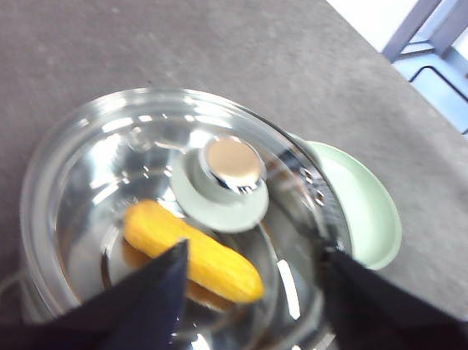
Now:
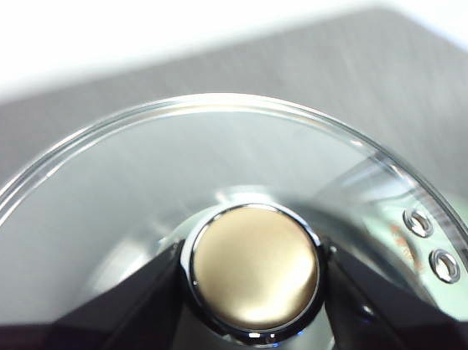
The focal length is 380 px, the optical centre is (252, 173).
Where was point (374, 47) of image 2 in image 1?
[292, 12]
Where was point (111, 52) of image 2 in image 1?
out of view
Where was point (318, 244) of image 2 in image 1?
moved
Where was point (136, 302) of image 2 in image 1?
on the gripper
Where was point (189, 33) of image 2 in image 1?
out of view
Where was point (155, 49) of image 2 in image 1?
out of view
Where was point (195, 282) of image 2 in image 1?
moved
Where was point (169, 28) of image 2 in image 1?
out of view
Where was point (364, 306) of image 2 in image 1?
on the gripper
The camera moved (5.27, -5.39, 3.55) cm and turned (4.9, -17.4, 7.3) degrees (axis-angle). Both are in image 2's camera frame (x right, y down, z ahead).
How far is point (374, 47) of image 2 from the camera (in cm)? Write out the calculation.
Match in image 1: (292, 12)
Lens distortion: small
Without the rotation = (292, 12) rotated by (-4.9, 17.4, -7.3) degrees = (392, 28)
Disparity in y = 28 − 47 = -19 px
Pixels from centre = 28 − 173 = -145 px
Depth = (focal length × move down − pixels from centre × move ahead) / disparity = (380 × (-5.39) − (-145) × 3.55) / (-19) = (-2048.2 − (-514.75)) / (-19) = -1533.45 / (-19) = 80.7 cm
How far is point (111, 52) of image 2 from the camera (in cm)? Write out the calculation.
Match in image 1: out of view, so can't triangulate
Estimated depth ≈ 65.3 cm
